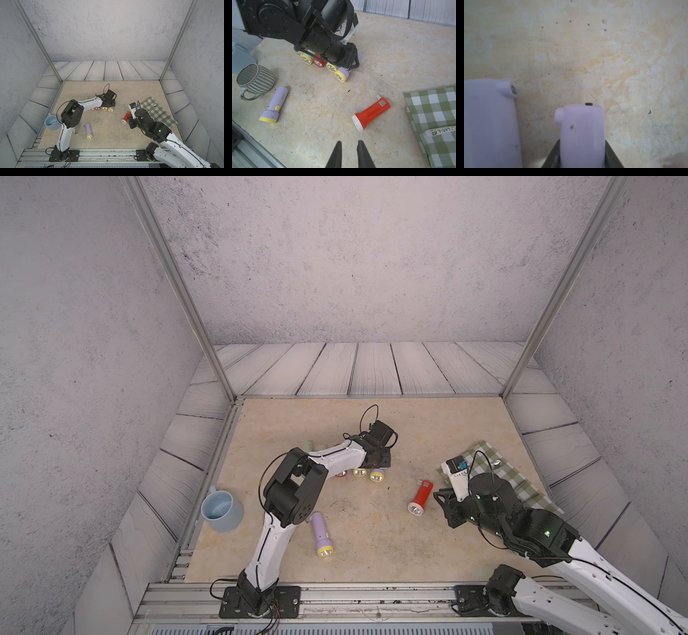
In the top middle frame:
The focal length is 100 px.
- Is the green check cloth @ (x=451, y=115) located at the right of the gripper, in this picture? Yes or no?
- Yes
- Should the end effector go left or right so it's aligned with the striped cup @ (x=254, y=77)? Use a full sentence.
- In the photo, the striped cup @ (x=254, y=77) is found to the left of the gripper.
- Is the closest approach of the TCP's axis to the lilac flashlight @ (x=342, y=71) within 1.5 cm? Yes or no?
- No
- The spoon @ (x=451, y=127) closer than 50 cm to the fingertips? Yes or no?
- Yes
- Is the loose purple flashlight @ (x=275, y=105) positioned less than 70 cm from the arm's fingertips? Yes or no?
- Yes
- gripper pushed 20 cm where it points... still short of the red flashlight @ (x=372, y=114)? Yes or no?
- No
